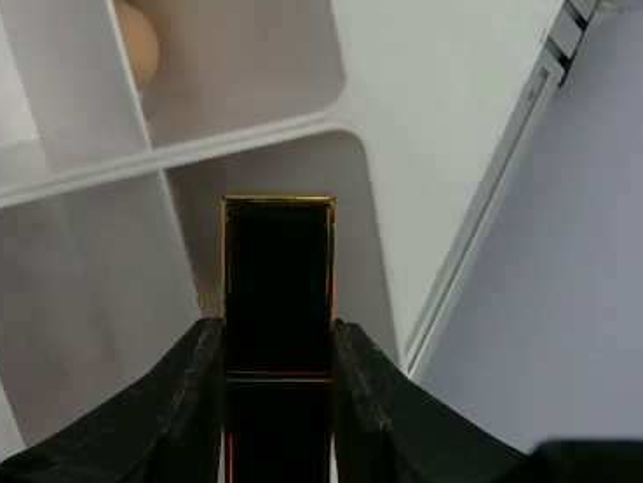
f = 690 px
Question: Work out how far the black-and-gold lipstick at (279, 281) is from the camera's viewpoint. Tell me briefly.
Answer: Around 13.4 cm.

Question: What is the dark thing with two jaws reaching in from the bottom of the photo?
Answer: A gripper

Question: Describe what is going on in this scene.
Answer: A dark gripper is holding a glossy black rectangular item with gold edges over a white tray divided into compartments. A rounded tan object is partly visible in another compartment at the upper left, and a plain grey surface is on the right.

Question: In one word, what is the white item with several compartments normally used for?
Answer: Storage

